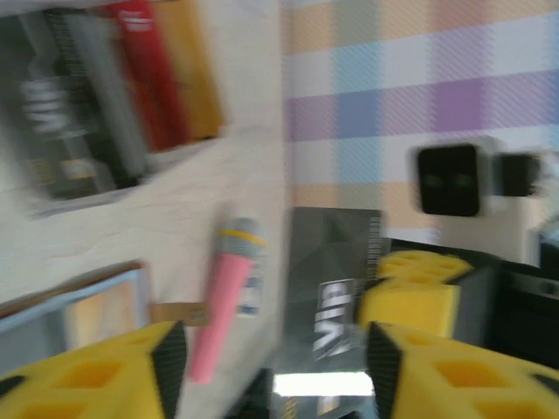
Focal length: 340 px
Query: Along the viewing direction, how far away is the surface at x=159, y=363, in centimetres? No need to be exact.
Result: I'd estimate 8 centimetres.
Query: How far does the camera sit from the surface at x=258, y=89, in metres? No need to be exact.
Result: It's roughly 0.52 metres from the lens.
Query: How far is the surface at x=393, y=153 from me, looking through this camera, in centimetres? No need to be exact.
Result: It's 64 centimetres away.
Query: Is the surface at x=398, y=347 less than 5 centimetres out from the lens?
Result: No.
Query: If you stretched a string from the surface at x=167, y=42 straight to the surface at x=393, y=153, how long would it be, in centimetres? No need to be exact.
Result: Roughly 52 centimetres.
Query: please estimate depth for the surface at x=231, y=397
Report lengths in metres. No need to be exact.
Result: About 0.43 metres from the camera.
